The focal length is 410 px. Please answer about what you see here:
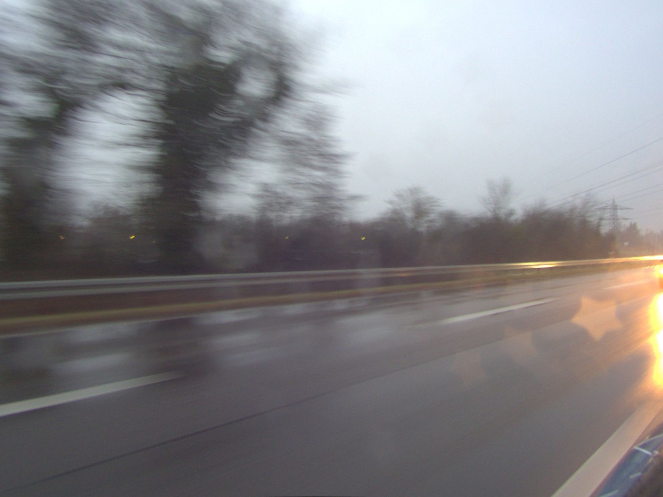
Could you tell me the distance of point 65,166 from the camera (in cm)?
2052

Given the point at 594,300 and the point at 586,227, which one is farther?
the point at 586,227

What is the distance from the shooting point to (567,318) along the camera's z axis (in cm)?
865

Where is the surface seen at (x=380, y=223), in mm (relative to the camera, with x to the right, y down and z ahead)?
(4973, -2460, 42078)

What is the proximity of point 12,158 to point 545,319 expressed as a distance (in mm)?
24955

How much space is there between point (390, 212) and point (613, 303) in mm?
33764

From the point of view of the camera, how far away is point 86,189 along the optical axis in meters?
20.4

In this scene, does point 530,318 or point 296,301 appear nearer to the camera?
point 530,318

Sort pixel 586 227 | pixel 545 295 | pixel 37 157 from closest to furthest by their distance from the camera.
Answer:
pixel 545 295, pixel 37 157, pixel 586 227

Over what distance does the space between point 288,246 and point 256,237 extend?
297cm

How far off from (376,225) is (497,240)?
12010 millimetres

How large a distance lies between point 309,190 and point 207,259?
1448 cm

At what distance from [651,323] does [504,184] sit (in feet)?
116

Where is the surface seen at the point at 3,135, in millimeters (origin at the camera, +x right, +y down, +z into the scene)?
(-17524, -5797, 21258)

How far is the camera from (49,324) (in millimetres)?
7604

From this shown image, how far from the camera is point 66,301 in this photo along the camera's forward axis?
12496 millimetres

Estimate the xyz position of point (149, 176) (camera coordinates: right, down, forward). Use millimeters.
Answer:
(-9313, -3550, 20654)

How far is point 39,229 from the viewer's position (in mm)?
17456

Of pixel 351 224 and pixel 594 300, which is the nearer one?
pixel 594 300

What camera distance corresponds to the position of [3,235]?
17.4 meters

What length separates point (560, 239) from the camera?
156 ft

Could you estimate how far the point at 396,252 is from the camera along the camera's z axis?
38.0 m

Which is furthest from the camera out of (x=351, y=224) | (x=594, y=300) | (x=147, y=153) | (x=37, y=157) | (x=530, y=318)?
(x=351, y=224)
